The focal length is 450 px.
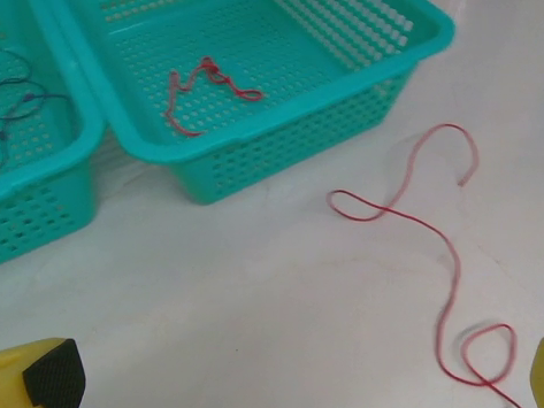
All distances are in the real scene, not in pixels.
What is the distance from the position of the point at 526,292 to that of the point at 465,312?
1.94 inches

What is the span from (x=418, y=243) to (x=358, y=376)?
112mm

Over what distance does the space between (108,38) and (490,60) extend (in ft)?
1.38

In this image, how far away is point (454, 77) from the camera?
45.2 centimetres

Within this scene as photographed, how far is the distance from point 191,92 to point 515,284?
336 mm

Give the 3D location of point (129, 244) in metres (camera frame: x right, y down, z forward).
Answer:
(-0.109, 0.031, 0.356)

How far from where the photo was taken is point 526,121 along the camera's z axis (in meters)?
0.41

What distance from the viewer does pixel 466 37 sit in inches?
19.41

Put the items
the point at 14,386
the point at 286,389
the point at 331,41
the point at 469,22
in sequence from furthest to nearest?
the point at 469,22 → the point at 331,41 → the point at 286,389 → the point at 14,386

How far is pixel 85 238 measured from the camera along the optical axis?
36.1cm

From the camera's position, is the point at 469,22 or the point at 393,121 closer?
the point at 393,121

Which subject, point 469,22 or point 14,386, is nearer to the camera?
point 14,386

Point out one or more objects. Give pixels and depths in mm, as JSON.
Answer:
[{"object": "table", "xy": [217, 308], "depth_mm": 321}]

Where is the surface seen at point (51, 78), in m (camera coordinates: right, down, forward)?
(-0.220, -0.125, 0.460)

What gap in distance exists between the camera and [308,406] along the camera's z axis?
0.28 meters

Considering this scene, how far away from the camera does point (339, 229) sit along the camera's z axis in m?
0.35

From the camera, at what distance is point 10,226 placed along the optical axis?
31.2 centimetres

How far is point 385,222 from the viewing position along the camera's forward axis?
0.35 m
